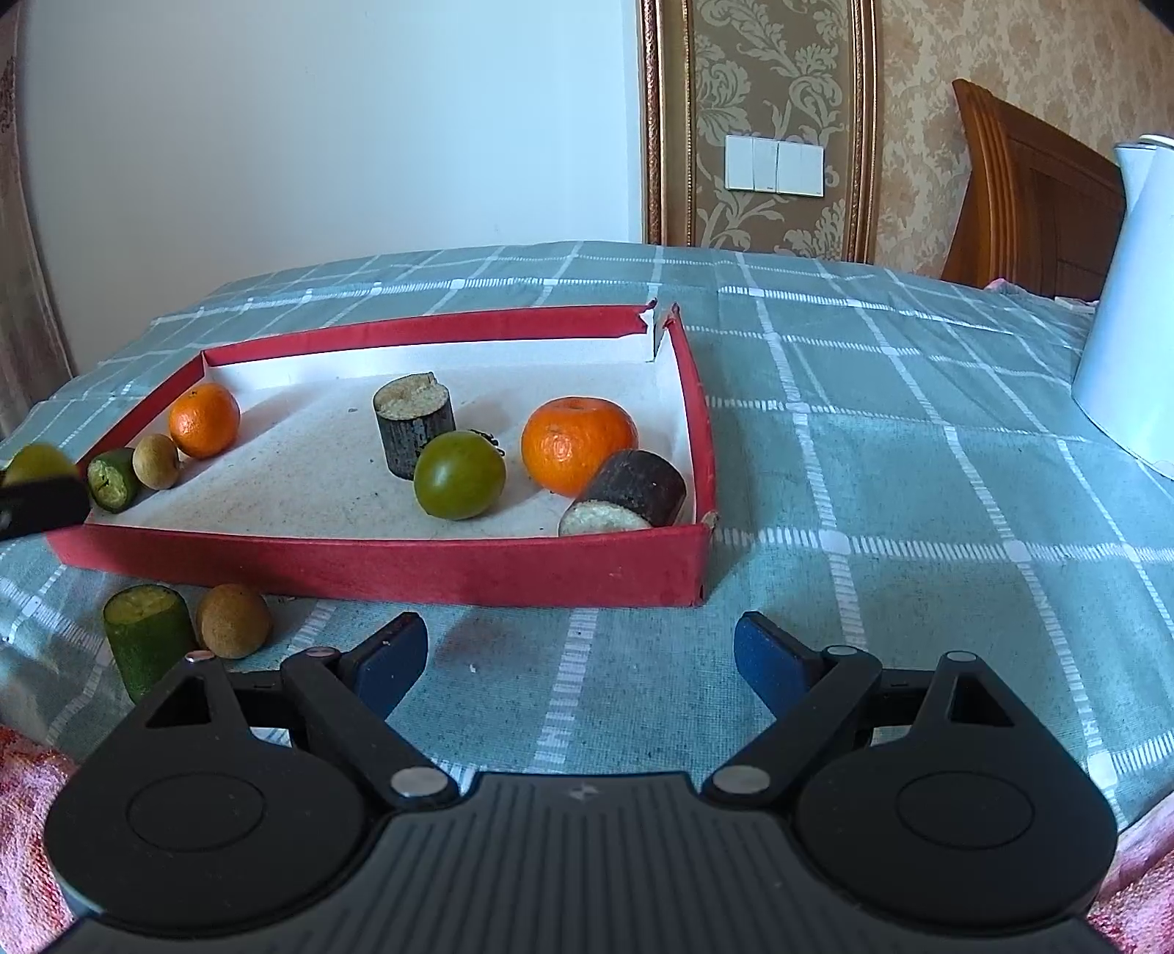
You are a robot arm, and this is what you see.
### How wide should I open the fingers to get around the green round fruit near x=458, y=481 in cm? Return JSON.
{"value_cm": 3.4}

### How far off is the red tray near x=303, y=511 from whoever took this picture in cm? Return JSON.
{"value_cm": 21.8}

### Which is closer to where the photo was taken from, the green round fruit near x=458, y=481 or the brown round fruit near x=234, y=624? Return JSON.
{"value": "brown round fruit"}

